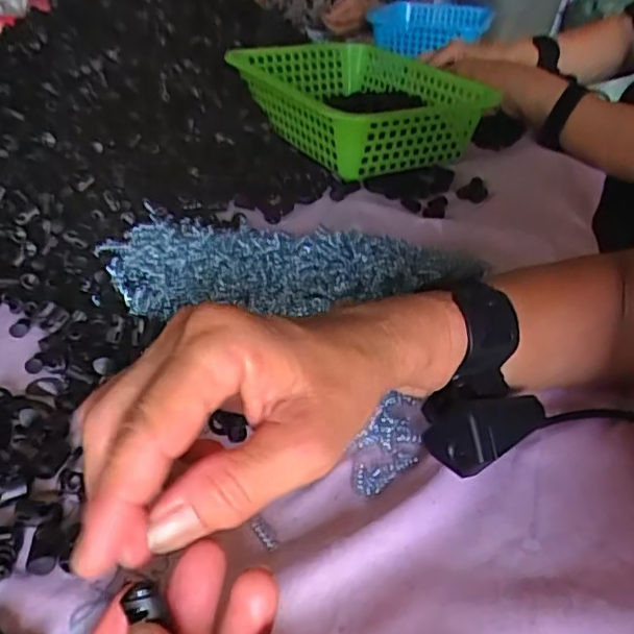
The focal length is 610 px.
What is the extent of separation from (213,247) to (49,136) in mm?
197

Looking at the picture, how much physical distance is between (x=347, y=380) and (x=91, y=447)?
0.309ft

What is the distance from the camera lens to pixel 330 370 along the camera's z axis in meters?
0.227

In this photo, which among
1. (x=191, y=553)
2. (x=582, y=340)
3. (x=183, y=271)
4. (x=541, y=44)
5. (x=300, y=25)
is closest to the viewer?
(x=191, y=553)

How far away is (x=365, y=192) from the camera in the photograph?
0.614m

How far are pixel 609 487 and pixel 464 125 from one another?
42.8cm

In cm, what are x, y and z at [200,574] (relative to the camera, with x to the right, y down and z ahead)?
(-4.0, 8.8, 20.8)

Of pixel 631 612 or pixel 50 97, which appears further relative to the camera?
pixel 50 97

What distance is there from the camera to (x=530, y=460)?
336 mm

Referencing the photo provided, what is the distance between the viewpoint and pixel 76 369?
1.202 feet

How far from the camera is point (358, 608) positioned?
0.266 m

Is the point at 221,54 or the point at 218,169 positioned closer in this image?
the point at 218,169

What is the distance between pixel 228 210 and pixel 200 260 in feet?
0.526

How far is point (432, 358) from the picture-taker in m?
0.278

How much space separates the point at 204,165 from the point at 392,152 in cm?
18.8

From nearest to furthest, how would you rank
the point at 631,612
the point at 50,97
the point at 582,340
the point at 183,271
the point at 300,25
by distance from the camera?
the point at 631,612 → the point at 582,340 → the point at 183,271 → the point at 50,97 → the point at 300,25

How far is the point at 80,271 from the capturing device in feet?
1.486

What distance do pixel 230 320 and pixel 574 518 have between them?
8.33 inches

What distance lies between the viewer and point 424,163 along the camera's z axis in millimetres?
650

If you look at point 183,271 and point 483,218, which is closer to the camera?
point 183,271

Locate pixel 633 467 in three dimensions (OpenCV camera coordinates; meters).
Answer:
(0.175, 0.083, 0.337)

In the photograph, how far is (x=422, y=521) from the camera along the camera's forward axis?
0.975ft

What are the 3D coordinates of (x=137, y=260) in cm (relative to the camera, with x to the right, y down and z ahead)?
(-12.8, -4.1, 43.5)
